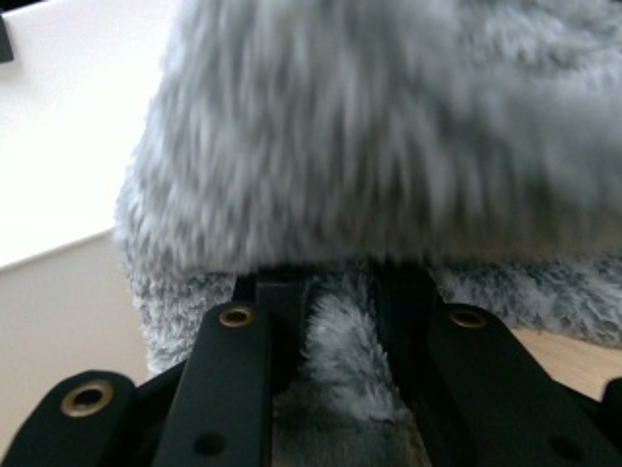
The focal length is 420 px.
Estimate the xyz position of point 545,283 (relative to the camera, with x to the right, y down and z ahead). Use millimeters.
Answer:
(49, 10, 91)

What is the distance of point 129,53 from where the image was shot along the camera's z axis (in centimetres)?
24.1

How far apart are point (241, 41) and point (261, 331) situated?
0.045 m

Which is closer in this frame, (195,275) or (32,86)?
(195,275)

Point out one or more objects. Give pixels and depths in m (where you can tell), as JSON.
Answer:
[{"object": "grey cloth", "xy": [418, 154], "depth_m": 0.064}, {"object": "bin", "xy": [20, 176]}]

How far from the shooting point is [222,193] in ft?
0.234

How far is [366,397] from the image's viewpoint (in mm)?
74

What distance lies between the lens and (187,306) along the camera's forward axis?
87 mm

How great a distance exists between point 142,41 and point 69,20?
3.9 centimetres

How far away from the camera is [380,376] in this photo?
0.248ft

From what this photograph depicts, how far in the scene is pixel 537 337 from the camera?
0.715 feet

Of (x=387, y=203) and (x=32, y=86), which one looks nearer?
(x=387, y=203)

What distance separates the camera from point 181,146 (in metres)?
0.071

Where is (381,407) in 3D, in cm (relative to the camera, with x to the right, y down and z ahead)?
(1.2, 3.0, 7.3)

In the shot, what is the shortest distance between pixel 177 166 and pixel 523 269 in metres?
0.074

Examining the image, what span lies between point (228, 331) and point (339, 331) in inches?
0.82

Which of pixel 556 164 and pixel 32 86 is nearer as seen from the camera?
pixel 556 164

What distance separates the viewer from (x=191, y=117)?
2.69 inches
